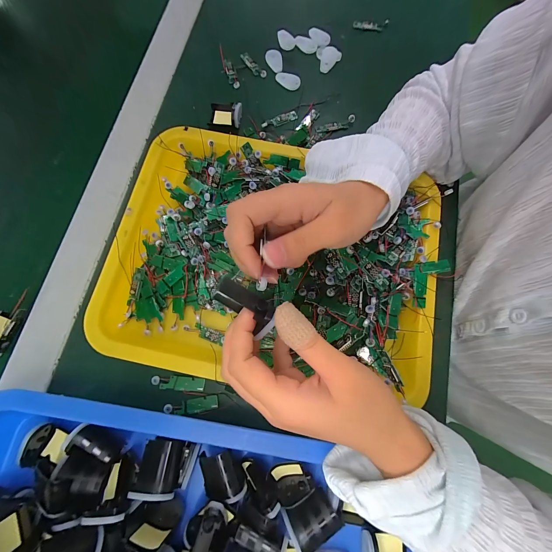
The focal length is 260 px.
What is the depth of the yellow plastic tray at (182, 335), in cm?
27.3
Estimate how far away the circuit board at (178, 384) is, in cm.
26.1
